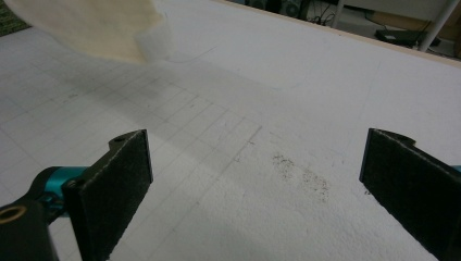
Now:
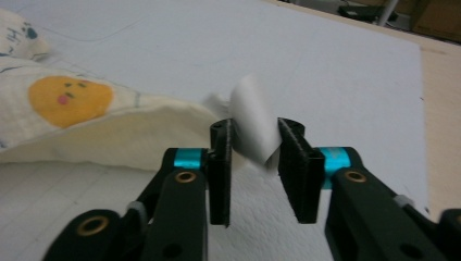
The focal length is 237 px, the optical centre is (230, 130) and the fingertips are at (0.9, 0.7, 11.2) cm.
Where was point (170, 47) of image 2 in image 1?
[249, 70]
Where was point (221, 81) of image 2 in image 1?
[302, 104]
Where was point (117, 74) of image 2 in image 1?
[209, 93]
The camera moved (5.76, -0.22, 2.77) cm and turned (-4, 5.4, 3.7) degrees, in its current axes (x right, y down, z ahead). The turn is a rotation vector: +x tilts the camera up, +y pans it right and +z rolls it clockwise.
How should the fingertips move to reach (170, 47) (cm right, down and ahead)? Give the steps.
Same point in image 1: (249, 70)
Lens distortion: small
With the camera's turn undone = (249, 70) rotated by (4, -5.4, -3.7) degrees = (222, 52)
Shift in x = 222 − 170 = 52 px
Pixels from centre = 222 − 230 = -8 px
Depth = (focal length × move right − pixels from centre × move ahead) / shift = (237 × 5.76 − (-8) × 2.77) / 52 = (1365.12 − (-22.16)) / 52 = 1387.28 / 52 = 26.7 cm
Right of the camera = (x − centre x) × depth / focal length = (170 − 230) × 26.7 / 237 = -6.8 cm
Down from the camera = (y − centre y) × depth / focal length = (47 − 130) × 26.7 / 237 = -9.4 cm
Offset = (right, down, depth) − fingertips = (-6.8, -9.4, 26.7) − (0.9, 0.7, 11.2) = (-7.7, -10.1, 15.5) cm
Between the fingers? no
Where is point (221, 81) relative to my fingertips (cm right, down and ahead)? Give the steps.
Same point in image 1: (302, 104)
Lens distortion: small
With the camera's turn undone = (302, 104) rotated by (4, -5.4, -3.7) degrees = (277, 84)
Shift in x = 277 − 221 = 56 px
Pixels from centre = 277 − 230 = 47 px
Depth = (focal length × move right − pixels from centre × move ahead) / shift = (237 × 5.76 − 47 × 2.77) / 56 = (1365.12 − 130.19) / 56 = 1234.93 / 56 = 22.1 cm
Right of the camera = (x − centre x) × depth / focal length = (221 − 230) × 22.1 / 237 = -0.8 cm
Down from the camera = (y − centre y) × depth / focal length = (81 − 130) × 22.1 / 237 = -4.6 cm
Offset = (right, down, depth) − fingertips = (-0.8, -4.6, 22.1) − (0.9, 0.7, 11.2) = (-1.7, -5.3, 10.9) cm
Between the fingers? no
